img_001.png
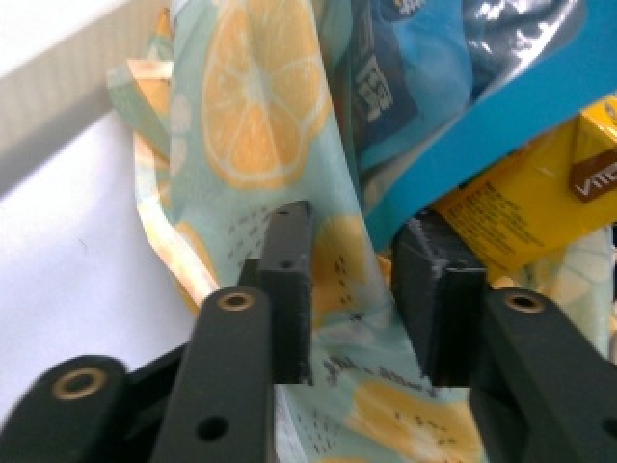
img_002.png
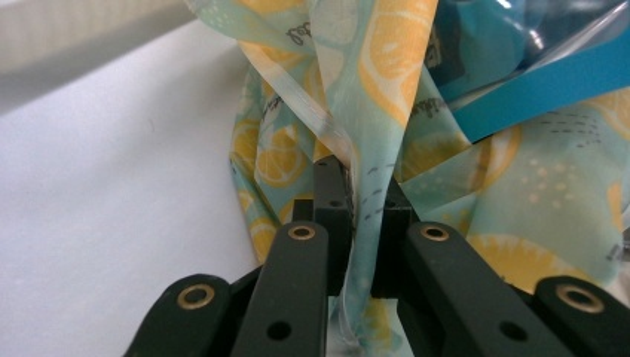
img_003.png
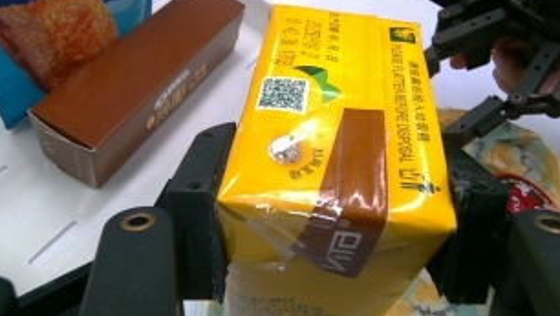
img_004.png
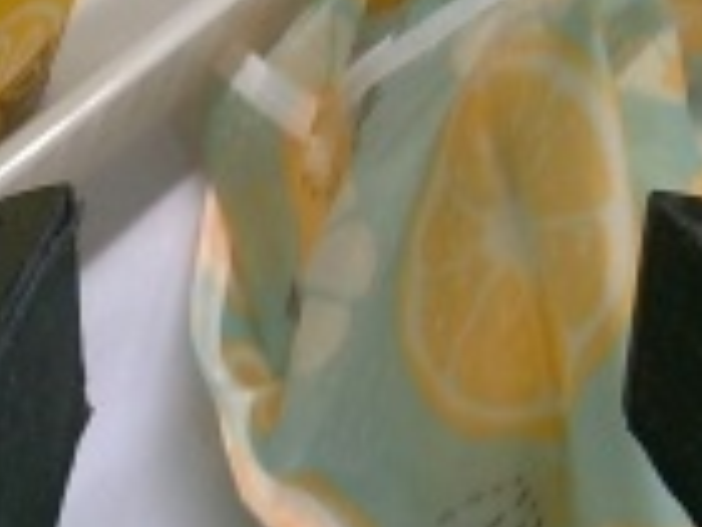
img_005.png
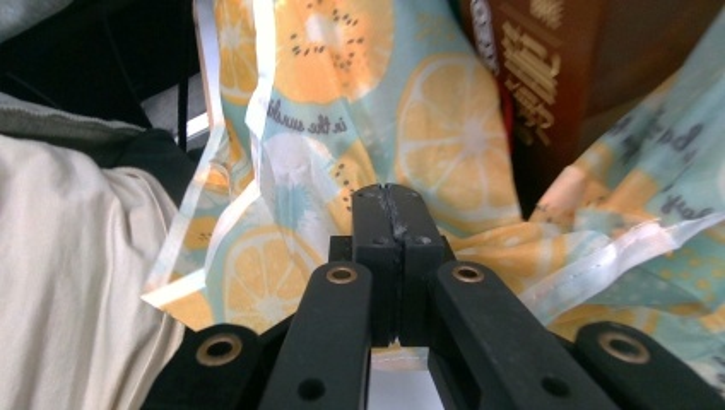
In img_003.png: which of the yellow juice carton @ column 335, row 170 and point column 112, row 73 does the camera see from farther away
Of the pair the yellow juice carton @ column 335, row 170 and point column 112, row 73, the one farther out is point column 112, row 73.
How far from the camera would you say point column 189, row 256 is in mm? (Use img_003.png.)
The z-distance from the camera to point column 189, row 256 is 79 mm.
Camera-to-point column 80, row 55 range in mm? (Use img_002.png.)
Relative to the camera, point column 80, row 55 sits at a depth of 138 mm.
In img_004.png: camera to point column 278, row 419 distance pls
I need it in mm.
Point column 278, row 419 sits 162 mm from the camera.
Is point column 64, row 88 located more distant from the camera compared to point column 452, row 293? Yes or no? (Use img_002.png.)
Yes
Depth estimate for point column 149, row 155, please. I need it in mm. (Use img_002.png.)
Point column 149, row 155 lies at roughly 140 mm from the camera.
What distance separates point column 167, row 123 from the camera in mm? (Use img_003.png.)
The distance between the lens and point column 167, row 123 is 319 mm.
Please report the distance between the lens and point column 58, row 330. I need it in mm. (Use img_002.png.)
From where the picture was taken, point column 58, row 330 is about 107 mm away.
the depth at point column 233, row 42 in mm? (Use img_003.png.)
Relative to the camera, point column 233, row 42 sits at a depth of 361 mm.
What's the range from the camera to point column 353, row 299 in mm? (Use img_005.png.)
The camera sees point column 353, row 299 at a depth of 66 mm.
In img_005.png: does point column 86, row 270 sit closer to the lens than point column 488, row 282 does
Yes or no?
No
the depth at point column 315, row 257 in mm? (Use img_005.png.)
The depth of point column 315, row 257 is 123 mm.
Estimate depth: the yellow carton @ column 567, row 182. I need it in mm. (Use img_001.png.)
The range from the camera to the yellow carton @ column 567, row 182 is 137 mm.
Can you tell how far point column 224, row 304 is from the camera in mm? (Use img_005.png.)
Point column 224, row 304 has a depth from the camera of 136 mm.
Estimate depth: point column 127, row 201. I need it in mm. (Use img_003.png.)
Point column 127, row 201 lies at roughly 276 mm from the camera.
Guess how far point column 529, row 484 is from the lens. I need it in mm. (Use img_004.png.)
Measured from the camera, point column 529, row 484 is 139 mm away.
